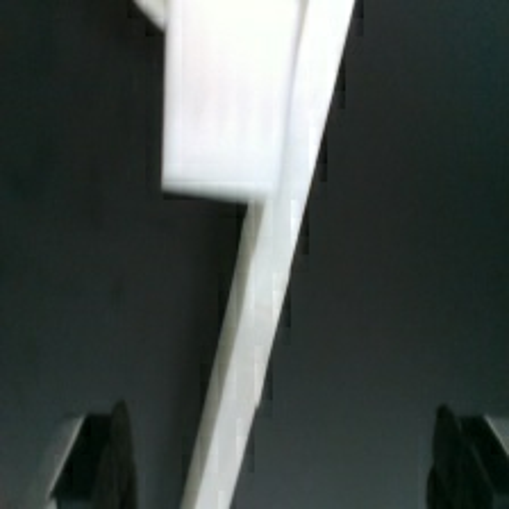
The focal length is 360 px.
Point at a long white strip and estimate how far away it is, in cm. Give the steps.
Position in the image: (273, 226)
Edge pixels: (241, 248), (292, 260)
Apparent size = sqrt((292 - 241)^2 + (260 - 248)^2) = 52 px
Real size ≈ 2.9 cm
Depth = focal length * real size / apparent size = 360 * 2.9 / 52 = 20.1 cm
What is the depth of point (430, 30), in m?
0.20
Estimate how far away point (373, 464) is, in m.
0.28
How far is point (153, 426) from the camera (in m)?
0.23
